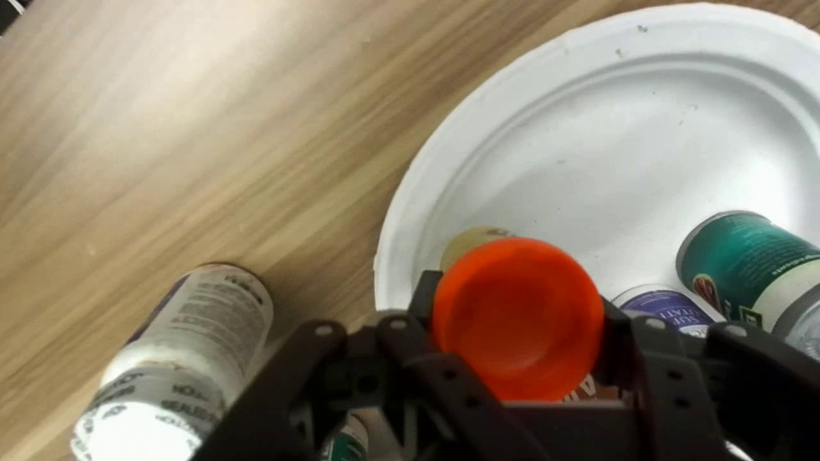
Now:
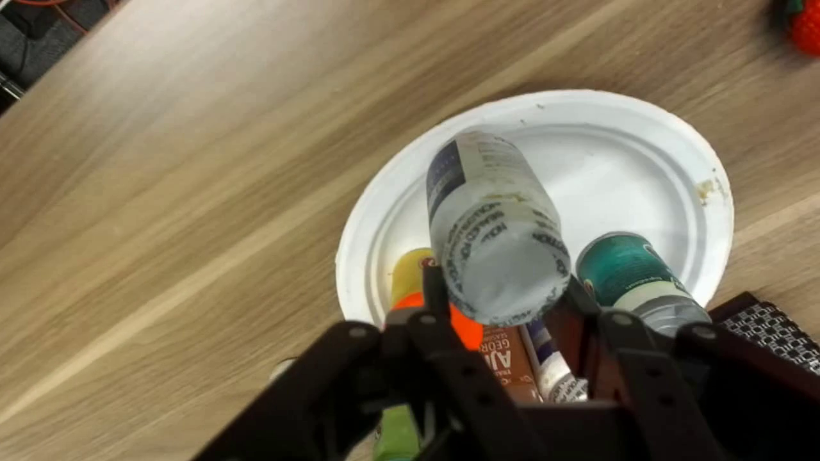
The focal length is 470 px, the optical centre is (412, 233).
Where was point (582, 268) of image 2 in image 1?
[689, 261]
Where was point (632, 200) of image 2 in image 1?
[748, 166]
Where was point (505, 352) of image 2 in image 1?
hidden
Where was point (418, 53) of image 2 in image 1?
out of view
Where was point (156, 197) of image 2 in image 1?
[140, 201]
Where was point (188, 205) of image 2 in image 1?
[180, 209]
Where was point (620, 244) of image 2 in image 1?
[741, 224]
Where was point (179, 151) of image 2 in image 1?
[168, 137]
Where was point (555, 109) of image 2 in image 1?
[659, 34]
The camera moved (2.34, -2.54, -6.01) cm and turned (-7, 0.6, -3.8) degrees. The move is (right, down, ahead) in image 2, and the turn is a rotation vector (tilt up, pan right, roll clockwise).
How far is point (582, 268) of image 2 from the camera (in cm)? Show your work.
In image 1: (689, 261)
Lens distortion: small
Without the rotation = (689, 261) rotated by (7, -0.6, 3.8) degrees = (681, 222)
Disparity in x = 681 - 582 = 99 px
Pixels from centre = 681 - 412 = 269 px
Depth = (focal length * move right - pixels from centre * move ahead) / disparity = (470 * 2.34 - 269 * (-6.01)) / 99 = (1099.8 - (-1616.69)) / 99 = 2716.49 / 99 = 27.4 cm
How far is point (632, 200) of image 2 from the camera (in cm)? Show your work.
In image 1: (748, 166)
Lens distortion: small
Without the rotation = (748, 166) rotated by (7, -0.6, 3.8) degrees = (754, 130)
Disparity in x = 754 - 632 = 122 px
Pixels from centre = 754 - 412 = 342 px
Depth = (focal length * move right - pixels from centre * move ahead) / disparity = (470 * 2.34 - 342 * (-6.01)) / 122 = (1099.8 - (-2055.42)) / 122 = 3155.22 / 122 = 25.9 cm
